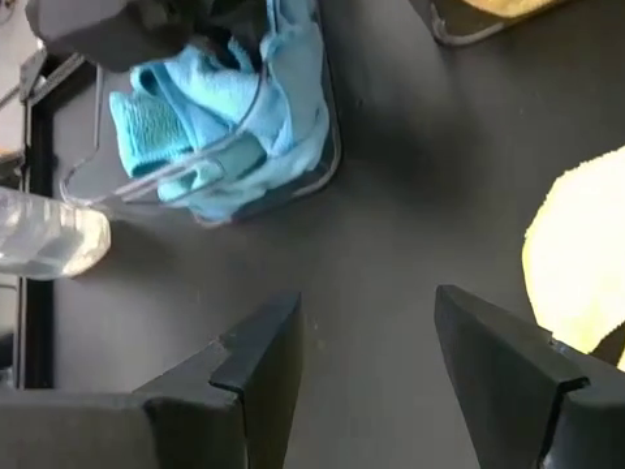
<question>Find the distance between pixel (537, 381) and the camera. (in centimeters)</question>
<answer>Maybe 6.1 centimeters.</answer>
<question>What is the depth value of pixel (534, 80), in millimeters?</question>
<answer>Pixel (534, 80) sits about 243 millimeters away.</answer>
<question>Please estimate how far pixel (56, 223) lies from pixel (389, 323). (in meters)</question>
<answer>Around 0.304 meters, point to point.</answer>
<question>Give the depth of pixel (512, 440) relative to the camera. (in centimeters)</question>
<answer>Roughly 6.9 centimeters.</answer>
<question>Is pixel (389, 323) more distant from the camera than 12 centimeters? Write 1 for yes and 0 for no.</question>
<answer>1</answer>
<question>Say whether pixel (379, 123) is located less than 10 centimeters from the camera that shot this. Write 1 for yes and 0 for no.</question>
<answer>0</answer>
